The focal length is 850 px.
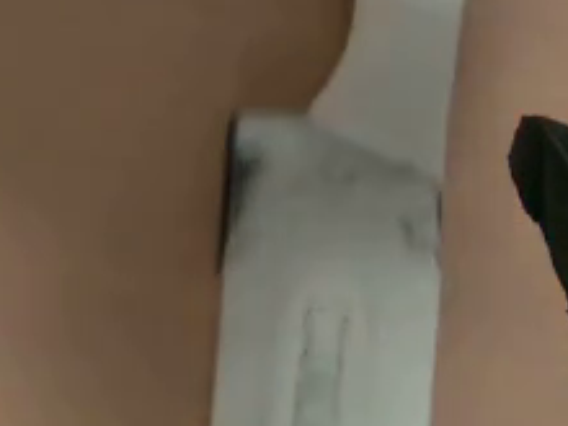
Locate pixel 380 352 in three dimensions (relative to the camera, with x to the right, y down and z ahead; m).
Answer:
(0.019, 0.029, 0.187)

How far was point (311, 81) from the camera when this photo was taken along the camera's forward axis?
7.95 inches

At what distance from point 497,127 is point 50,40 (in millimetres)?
108

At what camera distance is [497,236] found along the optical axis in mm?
208

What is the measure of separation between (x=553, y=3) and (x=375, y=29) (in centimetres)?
5.2

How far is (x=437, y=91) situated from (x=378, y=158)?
0.80 inches

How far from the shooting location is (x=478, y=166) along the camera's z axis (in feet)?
0.682

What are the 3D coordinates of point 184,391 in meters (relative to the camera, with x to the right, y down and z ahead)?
(-0.023, 0.040, 0.192)

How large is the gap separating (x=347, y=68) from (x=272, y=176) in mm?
30

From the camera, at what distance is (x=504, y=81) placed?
0.211 metres

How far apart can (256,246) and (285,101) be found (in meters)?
0.037

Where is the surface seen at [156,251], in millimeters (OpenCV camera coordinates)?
(-30, 9, 193)

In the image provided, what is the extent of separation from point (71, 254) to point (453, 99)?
0.318ft

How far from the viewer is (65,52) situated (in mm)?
192

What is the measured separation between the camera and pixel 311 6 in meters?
0.204

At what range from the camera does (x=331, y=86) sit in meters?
0.191

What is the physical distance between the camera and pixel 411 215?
19.0cm

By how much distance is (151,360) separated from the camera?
0.627ft
